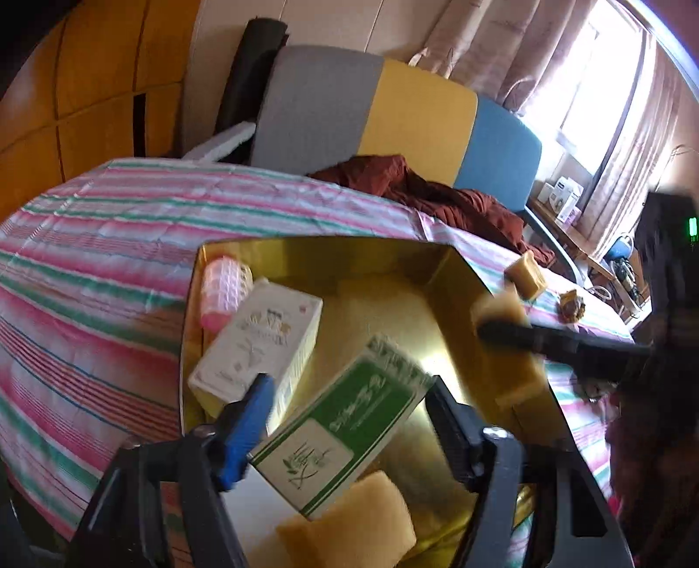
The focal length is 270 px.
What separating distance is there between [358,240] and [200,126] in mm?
1259

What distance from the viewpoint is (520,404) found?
0.21 m

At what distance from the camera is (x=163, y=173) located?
14.67 inches

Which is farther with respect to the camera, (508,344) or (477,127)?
(477,127)

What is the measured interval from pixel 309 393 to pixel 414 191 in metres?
0.54

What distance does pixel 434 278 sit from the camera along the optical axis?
0.32 m

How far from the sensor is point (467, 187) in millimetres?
888

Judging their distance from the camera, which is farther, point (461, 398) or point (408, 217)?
point (408, 217)

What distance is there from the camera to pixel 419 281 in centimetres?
31.8

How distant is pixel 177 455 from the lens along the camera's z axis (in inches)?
2.48

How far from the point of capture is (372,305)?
0.27 meters

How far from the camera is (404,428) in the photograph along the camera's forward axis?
0.19 meters

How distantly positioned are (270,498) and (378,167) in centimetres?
59.7

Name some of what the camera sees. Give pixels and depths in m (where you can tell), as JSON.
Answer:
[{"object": "pink roller", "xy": [225, 290], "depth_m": 0.198}, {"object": "white box", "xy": [258, 344], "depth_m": 0.155}, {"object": "gold tray", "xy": [459, 279], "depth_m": 0.290}, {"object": "green box", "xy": [344, 430], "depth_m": 0.081}, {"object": "striped cloth", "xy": [109, 244]}]

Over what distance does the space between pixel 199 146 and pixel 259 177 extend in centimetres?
31.9

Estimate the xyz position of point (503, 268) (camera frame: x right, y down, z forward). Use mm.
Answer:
(284, -68, 428)

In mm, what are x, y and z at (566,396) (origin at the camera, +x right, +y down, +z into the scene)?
(296, 124, 258)

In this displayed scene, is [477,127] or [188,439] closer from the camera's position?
[188,439]
